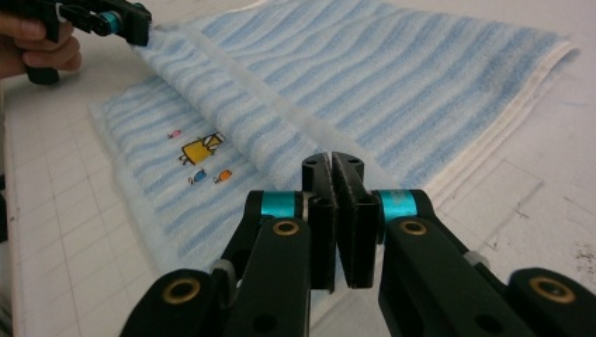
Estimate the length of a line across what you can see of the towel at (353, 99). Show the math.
Physical size: about 30.3 cm
Endpoints: (116, 167), (566, 39)
Apparent size = sqrt((566 - 116)^2 + (167 - 39)^2) = 468 px
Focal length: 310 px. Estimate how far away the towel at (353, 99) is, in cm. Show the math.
Depth = focal length * physical size / apparent size = 310 * 30.3 / 468 = 20.1 cm
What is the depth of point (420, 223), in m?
0.070
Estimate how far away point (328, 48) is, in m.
0.262
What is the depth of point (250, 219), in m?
0.077
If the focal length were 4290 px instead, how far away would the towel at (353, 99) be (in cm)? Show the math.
Depth = focal length * physical size / apparent size = 4290 * 30.3 / 468 = 277.8 cm
